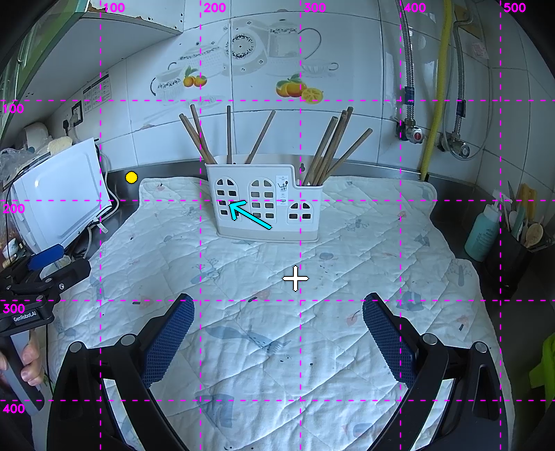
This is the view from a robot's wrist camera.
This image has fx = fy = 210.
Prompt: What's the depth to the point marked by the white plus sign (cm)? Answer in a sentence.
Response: Looking through the camera, the point marked by the white plus sign is about 31.0 centimeters away.

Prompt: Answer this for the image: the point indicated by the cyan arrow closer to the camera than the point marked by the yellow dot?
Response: yes

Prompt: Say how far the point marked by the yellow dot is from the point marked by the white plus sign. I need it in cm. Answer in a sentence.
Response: The actual distance between the point marked by the yellow dot and the point marked by the white plus sign is close to 58.1 centimeters.

